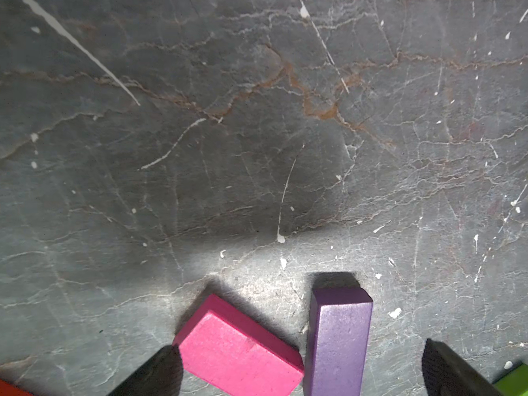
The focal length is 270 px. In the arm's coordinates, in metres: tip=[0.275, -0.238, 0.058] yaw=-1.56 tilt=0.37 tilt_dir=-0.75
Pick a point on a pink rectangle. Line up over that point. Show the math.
Pink rectangle: at (231, 351)
Going straight down, the gripper lands at: (281, 299)
Gap right in the image ≈ -0.025 m
Gap up in the image ≈ -0.014 m
Image right, in the arm's axes = (cos(yaw), sin(yaw)) = (cos(-1.56), sin(-1.56)) = (0.011, -1.000)
Image up, in the arm's axes = (-sin(yaw), cos(yaw)) = (1.000, 0.011)
Move = gap right * image right + gap up * image up = -0.025 * (0.011, -1.000) + (-0.014) * (1.000, 0.011) = (-0.014, 0.025) m
New position = tip + move = (0.275, -0.238) + (-0.014, 0.025) = (0.261, -0.213) m
Distance to move = sqrt((-0.014)^2 + 0.025^2) = 0.029 m
Lined up before the move (within 0.02 m)? 0.029 >= 0.02, so no
